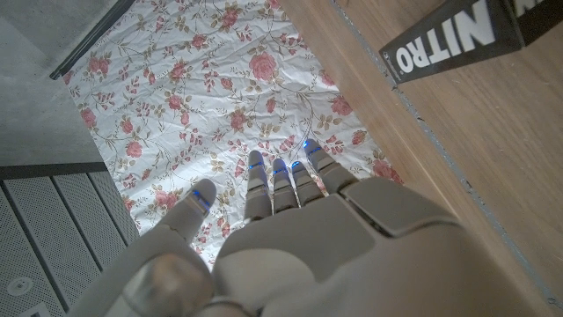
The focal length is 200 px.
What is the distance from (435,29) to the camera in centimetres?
13.9

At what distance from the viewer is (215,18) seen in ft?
2.159

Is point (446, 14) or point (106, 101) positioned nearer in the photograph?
point (446, 14)

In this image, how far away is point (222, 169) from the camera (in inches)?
25.62

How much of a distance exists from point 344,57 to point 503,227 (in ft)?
1.190

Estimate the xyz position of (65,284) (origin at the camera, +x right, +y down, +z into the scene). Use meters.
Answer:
(-1.106, 0.585, 1.032)

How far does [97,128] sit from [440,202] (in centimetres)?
112.3

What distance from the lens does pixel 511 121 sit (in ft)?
0.583

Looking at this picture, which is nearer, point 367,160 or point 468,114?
point 468,114

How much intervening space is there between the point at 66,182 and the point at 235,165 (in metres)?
1.430

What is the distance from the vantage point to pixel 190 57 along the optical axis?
679 mm

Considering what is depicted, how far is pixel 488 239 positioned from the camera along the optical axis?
329 mm

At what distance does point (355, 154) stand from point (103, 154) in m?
0.915

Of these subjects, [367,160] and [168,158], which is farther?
[168,158]

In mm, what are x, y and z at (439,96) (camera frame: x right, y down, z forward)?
(196, -74, 238)

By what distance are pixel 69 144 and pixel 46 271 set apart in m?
0.678

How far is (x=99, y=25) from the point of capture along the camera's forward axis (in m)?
0.802

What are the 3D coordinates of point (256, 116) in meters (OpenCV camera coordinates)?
(-0.065, -0.135, 0.626)

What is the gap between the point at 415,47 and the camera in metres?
0.165

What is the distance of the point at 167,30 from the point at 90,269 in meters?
1.275

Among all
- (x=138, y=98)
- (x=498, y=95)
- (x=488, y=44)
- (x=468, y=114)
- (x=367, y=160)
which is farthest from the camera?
(x=138, y=98)

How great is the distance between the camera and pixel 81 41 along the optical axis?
32.64 inches

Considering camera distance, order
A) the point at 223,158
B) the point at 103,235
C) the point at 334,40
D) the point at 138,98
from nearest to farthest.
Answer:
the point at 334,40 < the point at 223,158 < the point at 138,98 < the point at 103,235
